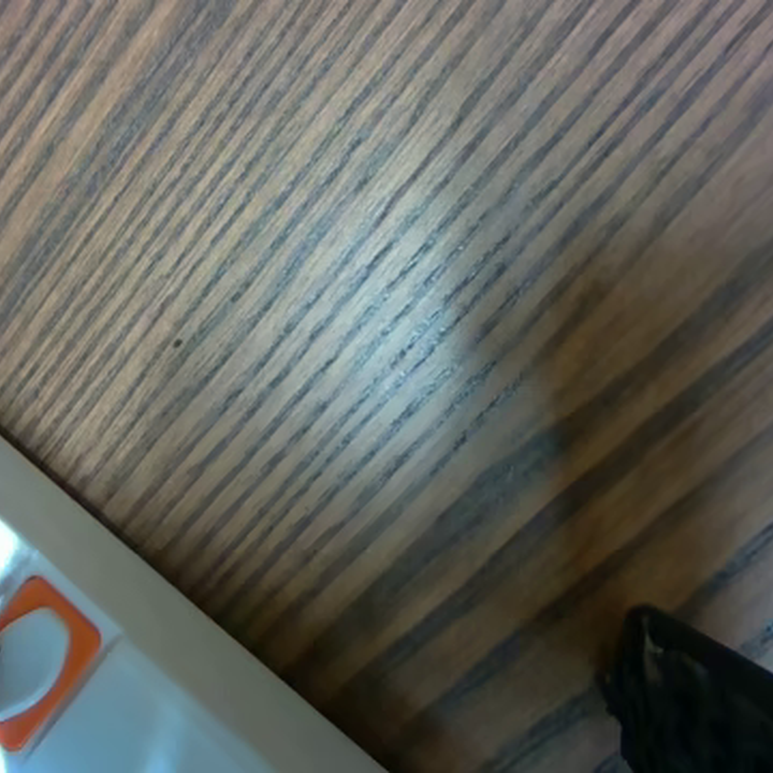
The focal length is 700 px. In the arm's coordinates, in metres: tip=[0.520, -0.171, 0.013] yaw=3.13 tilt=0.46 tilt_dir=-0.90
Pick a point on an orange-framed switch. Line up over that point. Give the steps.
Orange-framed switch: at (39, 649)
Spot straight below the gripper: (339, 593)
Offset right in the picture ≈ -0.041 m
Offset up in the picture ≈ -0.006 m
Picture right, in the arm's axes = (cos(yaw), sin(yaw)) = (cos(3.13), sin(3.13)) = (-1.000, 0.012)
Picture up, in the arm's axes = (-sin(yaw), cos(yaw)) = (-0.012, -1.000)
Move = offset right × picture right + offset up × picture up = -0.041 × (-1.000, 0.012) + (-0.006) × (-0.012, -1.000) = (0.041, 0.006) m
Target = tip + move = (0.520, -0.171) + (0.041, 0.006) = (0.561, -0.165) m
Length of the move = √(0.041² + 0.006²) = 0.041 m
Lined up to begin with (within 0.02 m)? 0.041 ≥ 0.02, so no
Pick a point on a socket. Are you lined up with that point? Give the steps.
Socket: at (142, 720)
Spot straight below the gripper: (339, 593)
Offset right in the picture ≈ -0.024 m
Offset up in the picture ≈ -0.014 m
Picture right, in the arm's axes = (cos(yaw), sin(yaw)) = (cos(3.13), sin(3.13)) = (-1.000, 0.012)
Picture up, in the arm's axes = (-sin(yaw), cos(yaw)) = (-0.012, -1.000)
Move = offset right × picture right + offset up × picture up = -0.024 × (-1.000, 0.012) + (-0.014) × (-0.012, -1.000) = (0.024, 0.014) m
Target = tip + move = (0.520, -0.171) + (0.024, 0.014) = (0.544, -0.157) m
Length of the move = √(0.024² + 0.014²) = 0.028 m
Lined up (within 0.02 m)? 0.028 ≥ 0.02, so no
